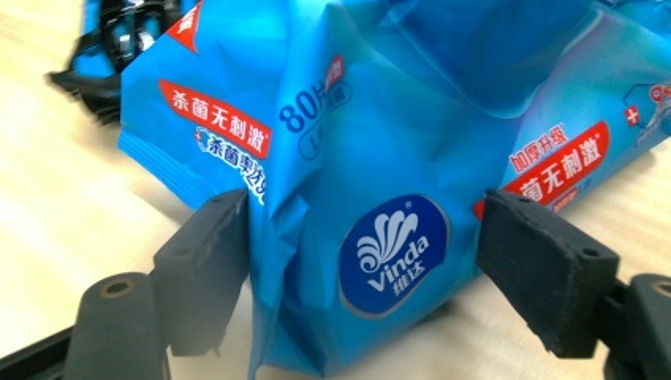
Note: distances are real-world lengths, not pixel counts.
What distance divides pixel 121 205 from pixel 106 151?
1.40 inches

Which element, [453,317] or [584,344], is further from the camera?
[453,317]

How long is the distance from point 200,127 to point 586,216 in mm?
145

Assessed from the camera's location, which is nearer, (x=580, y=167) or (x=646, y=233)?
(x=580, y=167)

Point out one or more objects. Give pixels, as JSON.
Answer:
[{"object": "blue wipes pack", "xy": [380, 143]}]

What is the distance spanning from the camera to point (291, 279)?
75 millimetres

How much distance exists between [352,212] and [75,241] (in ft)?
0.408

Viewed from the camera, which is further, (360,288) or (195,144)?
(195,144)

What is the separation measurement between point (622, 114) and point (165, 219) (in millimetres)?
172

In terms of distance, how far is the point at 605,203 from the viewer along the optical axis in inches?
5.43

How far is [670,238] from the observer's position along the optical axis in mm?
128

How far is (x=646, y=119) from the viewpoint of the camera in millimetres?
119

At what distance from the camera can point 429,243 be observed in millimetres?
85

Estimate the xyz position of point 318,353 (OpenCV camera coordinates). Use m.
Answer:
(-0.004, 0.039, 0.081)

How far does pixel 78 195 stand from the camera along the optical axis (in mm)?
149

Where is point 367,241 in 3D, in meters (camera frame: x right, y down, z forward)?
(0.008, 0.012, 0.079)

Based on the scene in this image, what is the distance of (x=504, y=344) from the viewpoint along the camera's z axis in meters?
0.110

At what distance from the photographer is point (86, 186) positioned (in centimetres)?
15.2
